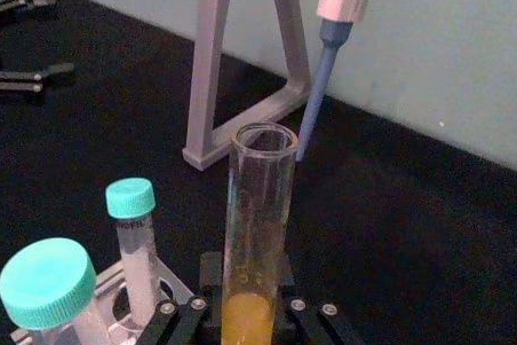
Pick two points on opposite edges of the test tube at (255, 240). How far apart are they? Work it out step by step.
Physical size ≈ 1.6 cm
Opposite edges: (226, 236), (283, 244)
Size in the image = √((283 - 226)² + (244 - 236)²) = 58 px
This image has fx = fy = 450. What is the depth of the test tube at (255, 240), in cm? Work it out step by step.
Distance from the camera = focal length × physical size / size in the image = 450 × 1.6 / 58 = 12.4 cm
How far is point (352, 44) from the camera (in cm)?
44.3
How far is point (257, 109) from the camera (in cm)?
45.2
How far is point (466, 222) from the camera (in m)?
0.33
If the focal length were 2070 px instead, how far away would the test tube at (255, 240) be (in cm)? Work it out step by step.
Distance from the camera = focal length × physical size / size in the image = 2070 × 1.6 / 58 = 57.1 cm
